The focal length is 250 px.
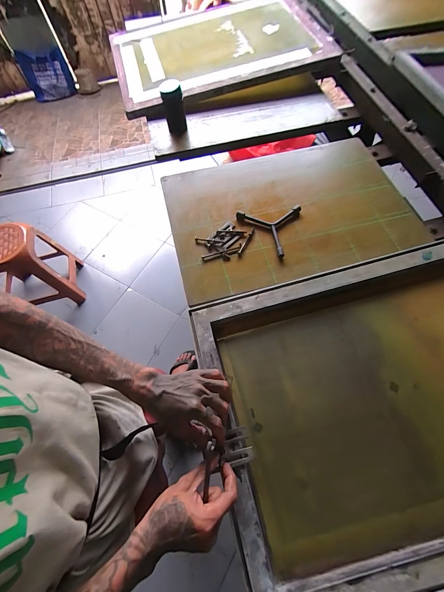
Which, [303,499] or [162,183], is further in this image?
[162,183]

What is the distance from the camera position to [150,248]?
165.8cm

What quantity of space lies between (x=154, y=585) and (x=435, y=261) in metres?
1.946

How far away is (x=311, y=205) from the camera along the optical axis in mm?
633

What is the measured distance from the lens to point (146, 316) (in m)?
1.500

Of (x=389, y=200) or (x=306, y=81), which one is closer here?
(x=389, y=200)

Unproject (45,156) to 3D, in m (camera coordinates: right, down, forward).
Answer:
(-1.432, -1.132, 2.024)

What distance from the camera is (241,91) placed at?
2.662 feet

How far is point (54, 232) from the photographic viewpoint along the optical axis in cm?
171.6

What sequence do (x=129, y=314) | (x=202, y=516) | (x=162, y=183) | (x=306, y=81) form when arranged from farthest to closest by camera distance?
(x=129, y=314) > (x=306, y=81) > (x=162, y=183) > (x=202, y=516)

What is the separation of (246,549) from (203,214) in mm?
638

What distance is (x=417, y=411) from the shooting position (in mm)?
421

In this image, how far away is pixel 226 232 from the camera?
600mm

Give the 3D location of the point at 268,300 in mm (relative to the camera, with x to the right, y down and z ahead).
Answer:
(94, 10, 499)

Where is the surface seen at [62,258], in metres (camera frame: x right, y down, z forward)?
(-0.952, -0.225, 1.490)

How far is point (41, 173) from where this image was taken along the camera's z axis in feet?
6.202

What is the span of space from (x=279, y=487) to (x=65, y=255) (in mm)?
1597

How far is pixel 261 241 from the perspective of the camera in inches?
23.24

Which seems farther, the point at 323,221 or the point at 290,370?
the point at 323,221

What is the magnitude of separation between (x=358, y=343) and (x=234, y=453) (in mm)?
299

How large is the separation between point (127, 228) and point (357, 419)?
67.64 inches

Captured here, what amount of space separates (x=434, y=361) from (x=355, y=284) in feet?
0.625

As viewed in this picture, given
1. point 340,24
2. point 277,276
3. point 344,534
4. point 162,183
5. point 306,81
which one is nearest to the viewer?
point 344,534
